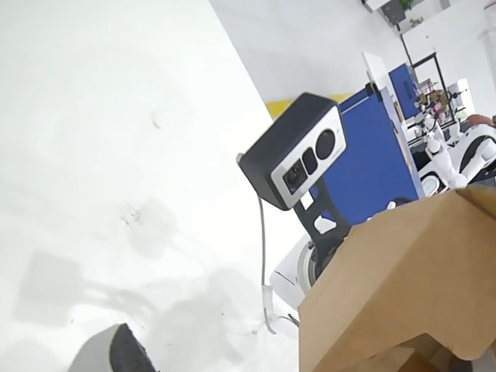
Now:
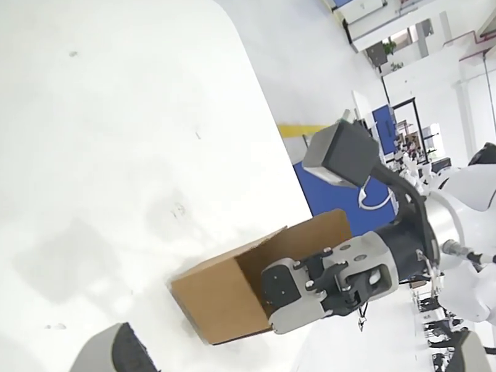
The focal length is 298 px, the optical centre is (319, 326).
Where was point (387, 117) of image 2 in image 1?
[406, 77]
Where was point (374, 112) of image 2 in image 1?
[391, 73]
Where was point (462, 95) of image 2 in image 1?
[490, 44]
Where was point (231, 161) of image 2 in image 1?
[202, 148]
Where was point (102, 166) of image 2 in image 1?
[28, 177]
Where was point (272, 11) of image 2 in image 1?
out of view
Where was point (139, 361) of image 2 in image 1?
on the gripper
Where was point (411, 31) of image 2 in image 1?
out of view
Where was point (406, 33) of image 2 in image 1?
out of view
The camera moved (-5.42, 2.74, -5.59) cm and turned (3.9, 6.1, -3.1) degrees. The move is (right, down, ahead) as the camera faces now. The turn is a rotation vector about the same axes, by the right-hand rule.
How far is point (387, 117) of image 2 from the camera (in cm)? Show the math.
In image 1: (406, 77)
Lens distortion: too large to triangulate
Estimated depth ≈ 258.8 cm
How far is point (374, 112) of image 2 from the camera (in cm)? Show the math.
In image 1: (391, 73)
Lens distortion: too large to triangulate
Estimated depth ≈ 260.5 cm
